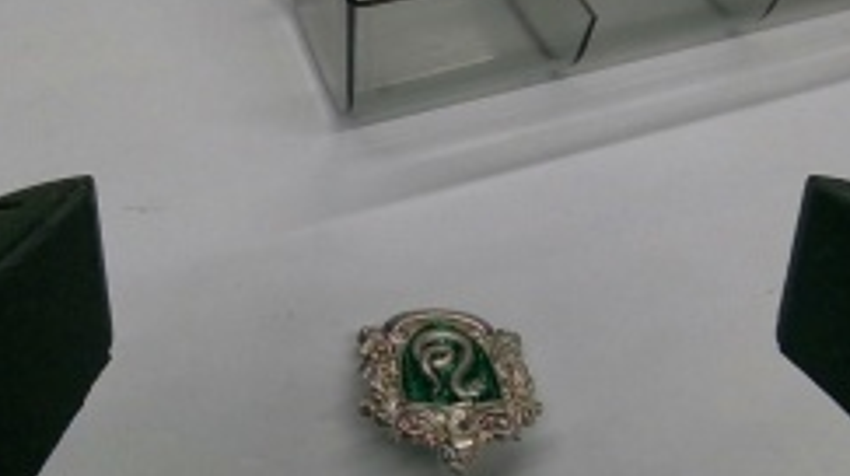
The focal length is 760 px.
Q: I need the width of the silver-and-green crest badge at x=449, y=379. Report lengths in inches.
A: About 1.2in.
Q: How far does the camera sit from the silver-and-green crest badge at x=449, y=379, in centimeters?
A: Approximately 14.3cm.
